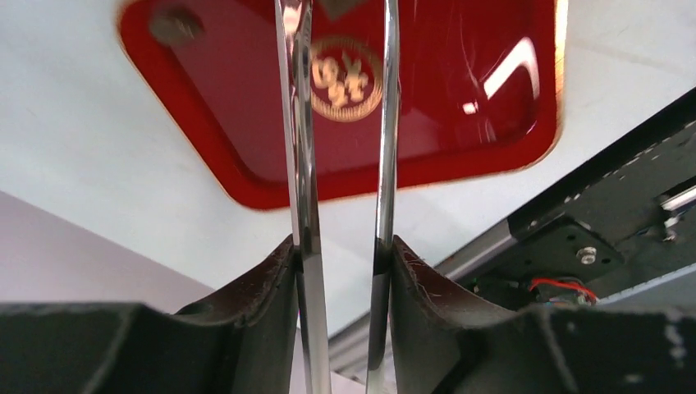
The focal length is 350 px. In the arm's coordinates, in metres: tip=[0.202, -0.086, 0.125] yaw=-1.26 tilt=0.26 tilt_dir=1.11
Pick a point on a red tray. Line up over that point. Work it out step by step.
Red tray: pixel (460, 123)
Where the gripper would land: (378, 114)
Offset right in the picture ≈ 0.054 m
Offset up in the picture ≈ -0.002 m
Picture right, in the arm's axes = (cos(yaw), sin(yaw)) = (cos(-1.26), sin(-1.26)) = (0.306, -0.952)
Picture up, in the arm's axes = (-sin(yaw), cos(yaw)) = (0.952, 0.306)
Move = offset right * picture right + offset up * picture up = 0.054 * (0.306, -0.952) + (-0.002) * (0.952, 0.306) = (0.015, -0.052) m
Target = tip + move = (0.202, -0.086) + (0.015, -0.052) = (0.217, -0.138) m
Distance to move = sqrt(0.015^2 + (-0.052)^2) = 0.054 m
Lined up to begin with (within 0.02 m)? 0.054 >= 0.02, so no
